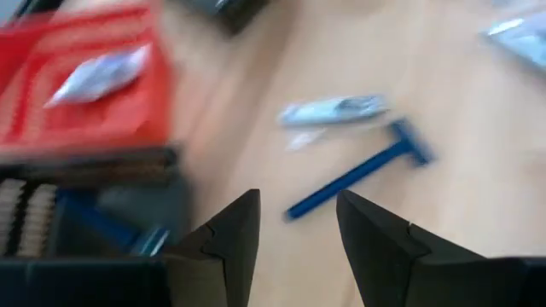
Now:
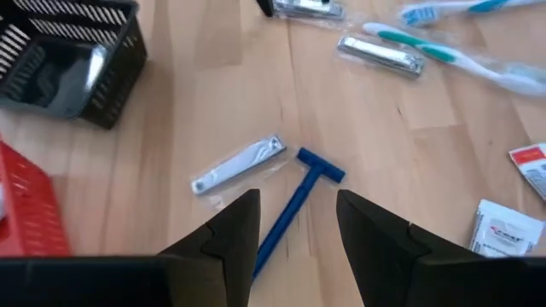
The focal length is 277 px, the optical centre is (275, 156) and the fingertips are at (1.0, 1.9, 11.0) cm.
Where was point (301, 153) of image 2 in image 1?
[394, 125]
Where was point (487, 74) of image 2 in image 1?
out of view
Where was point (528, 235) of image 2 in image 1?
out of view
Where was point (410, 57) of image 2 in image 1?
out of view
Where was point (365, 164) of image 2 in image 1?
[460, 156]
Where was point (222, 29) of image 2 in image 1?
out of view
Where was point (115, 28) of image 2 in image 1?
out of view
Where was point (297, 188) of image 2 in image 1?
[378, 153]
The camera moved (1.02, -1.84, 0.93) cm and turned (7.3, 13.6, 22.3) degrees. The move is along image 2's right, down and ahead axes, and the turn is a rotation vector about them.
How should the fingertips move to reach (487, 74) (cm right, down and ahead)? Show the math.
In image 1: out of view, so can't triangulate
Depth by eye ≈ 24.0 cm
Right of the camera ≈ 18.7 cm
Down from the camera ≈ -7.2 cm
From the fingertips = (right, down, depth) − fingertips = (18.7, -7.2, 24.0) − (1.0, 1.9, 11.0) = (17.7, -9.1, 13.0) cm
Is that point where the fingertips would close? no
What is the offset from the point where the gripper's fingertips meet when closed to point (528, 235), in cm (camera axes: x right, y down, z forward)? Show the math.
In image 1: out of view, so can't triangulate
Depth by eye ≈ 18.7 cm
Right of the camera ≈ 17.3 cm
Down from the camera ≈ 5.4 cm
From the fingertips = (right, down, depth) − fingertips = (17.3, 5.4, 18.7) − (1.0, 1.9, 11.0) = (16.3, 3.5, 7.7) cm
Is that point where the fingertips would close? no
